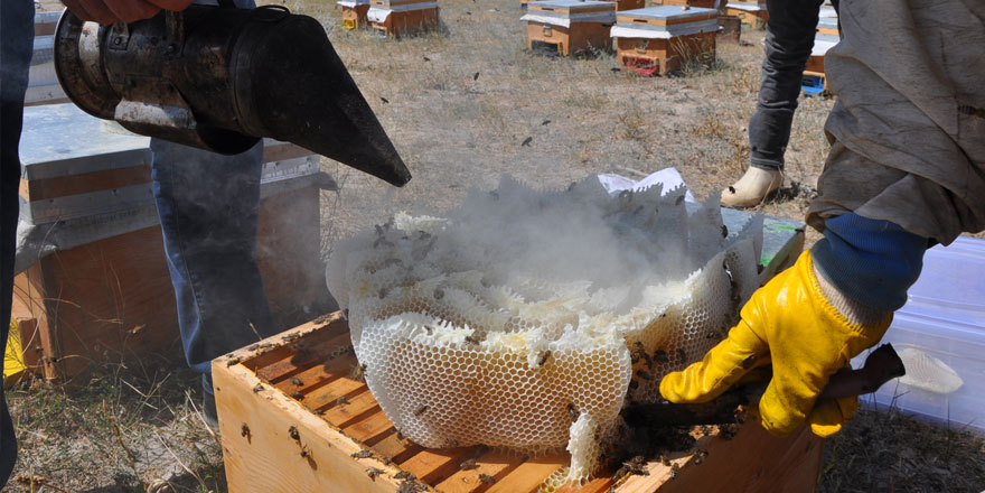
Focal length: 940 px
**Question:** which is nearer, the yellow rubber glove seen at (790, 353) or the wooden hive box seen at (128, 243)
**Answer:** Between the yellow rubber glove seen at (790, 353) and the wooden hive box seen at (128, 243), the one that comes first in depth is the yellow rubber glove.

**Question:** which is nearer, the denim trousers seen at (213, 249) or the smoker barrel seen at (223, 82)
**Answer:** Between the denim trousers seen at (213, 249) and the smoker barrel seen at (223, 82), the one that comes first in depth is the smoker barrel.

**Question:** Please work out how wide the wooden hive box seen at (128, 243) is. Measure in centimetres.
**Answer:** Width-wise, the wooden hive box seen at (128, 243) comes in at 41 centimetres.

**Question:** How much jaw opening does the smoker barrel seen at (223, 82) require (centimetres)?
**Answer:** The smoker barrel seen at (223, 82) measures 12 centimetres across.

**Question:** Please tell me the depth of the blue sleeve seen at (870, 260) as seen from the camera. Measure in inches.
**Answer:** Seen from the camera, the blue sleeve seen at (870, 260) lies at a depth of 28 inches.

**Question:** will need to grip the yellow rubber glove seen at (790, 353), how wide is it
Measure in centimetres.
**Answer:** The real-world width of the yellow rubber glove seen at (790, 353) is close to 13 centimetres.

